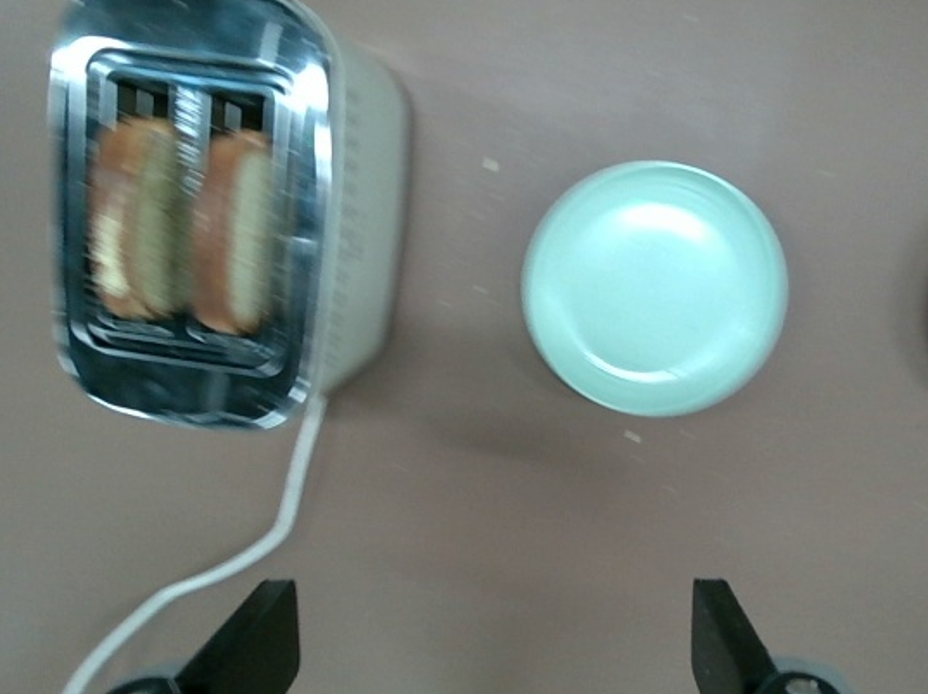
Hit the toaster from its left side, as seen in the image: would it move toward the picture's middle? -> Yes.
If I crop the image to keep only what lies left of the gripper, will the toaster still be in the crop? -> Yes.
